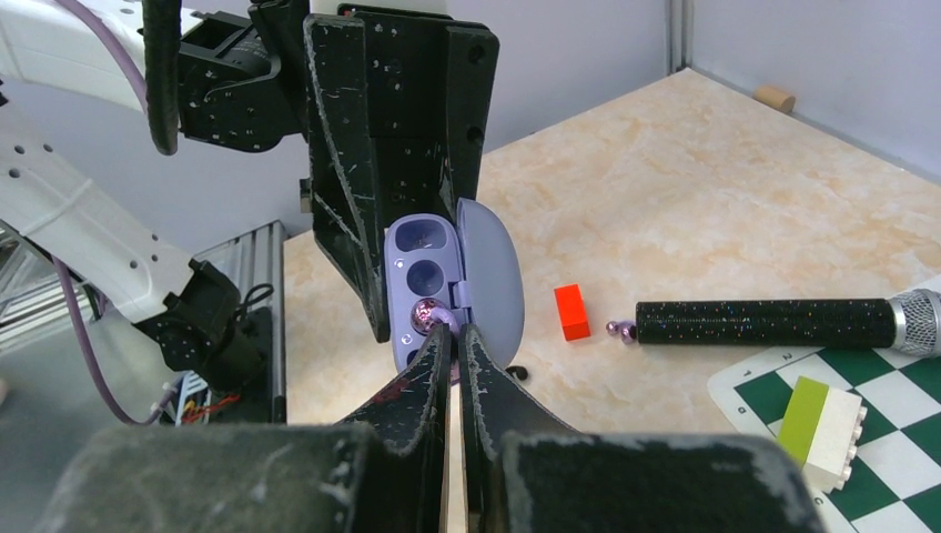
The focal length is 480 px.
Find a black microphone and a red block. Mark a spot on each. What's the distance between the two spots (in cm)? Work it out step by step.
Black microphone: pixel (897, 322), depth ≈ 35.1 cm
Red block: pixel (573, 315), depth ≈ 45.9 cm
Gap in the image plane ≈ 21.8 cm
Depth gap = 45.9 − 35.1 = 10.8 cm
Total distance = √(gap in the image plane² + depth gap²) = √(21.8² + 10.8²) = 24.3 cm
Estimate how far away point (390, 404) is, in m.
0.085
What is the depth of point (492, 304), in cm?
15.0
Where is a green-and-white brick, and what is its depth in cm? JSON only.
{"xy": [825, 413], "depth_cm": 33.0}
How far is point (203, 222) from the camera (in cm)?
75.1
